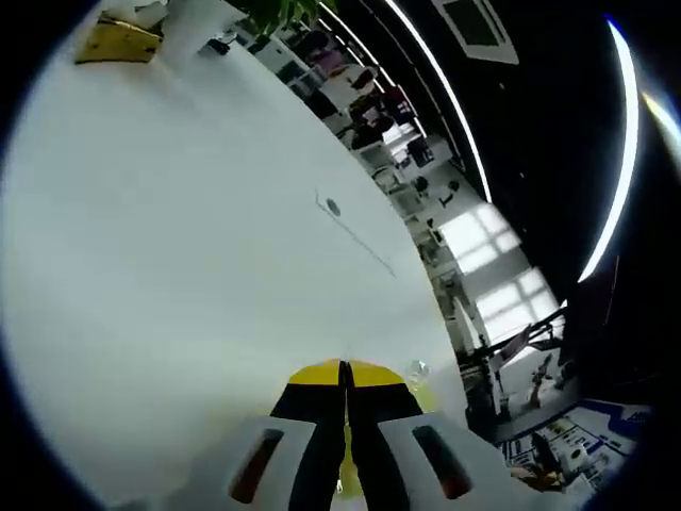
Input: What's the distance to pixel column 420, row 276 from the camera position? In m, please. Tell me briefly.
Output: About 0.82 meters.
Input: For this image, determine the depth of pixel column 259, row 345. In m, please. Tell me briefly.
Output: I'd estimate 0.15 meters.
Input: From the camera, how far is pixel column 518, row 362? In m, please. Tell me briefly.
Output: Around 2.97 meters.
Input: What depth would a depth sensor at the camera report for pixel column 441, row 153? In m, please. Tell me briefly.
Output: Somewhere near 5.80 meters.
Input: please estimate depth for pixel column 325, row 72
In m, please. Tell me briefly.
Output: Looks like 1.96 meters.
